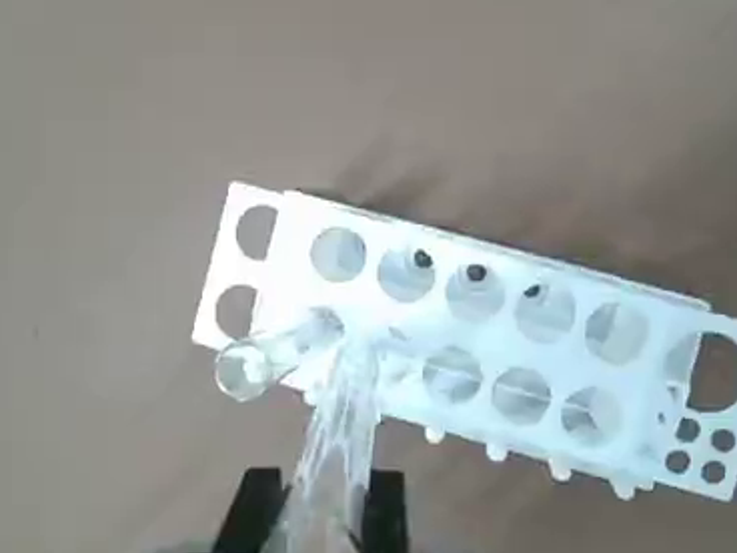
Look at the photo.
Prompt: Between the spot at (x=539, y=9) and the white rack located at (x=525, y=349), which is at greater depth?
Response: the spot at (x=539, y=9)

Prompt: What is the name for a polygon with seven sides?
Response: A heptagon

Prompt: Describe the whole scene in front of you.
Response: A white plastic rack with rows of holes sits at an angle on a plain brownish surface. One clear tube leans in the rack near its left side, and another clear tube is between my black gripper fingers at the bottom of the view.

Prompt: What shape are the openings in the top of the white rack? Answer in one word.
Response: Round

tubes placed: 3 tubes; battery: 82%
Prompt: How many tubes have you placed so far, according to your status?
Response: 3 tubes

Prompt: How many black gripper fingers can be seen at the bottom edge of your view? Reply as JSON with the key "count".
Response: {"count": 2}

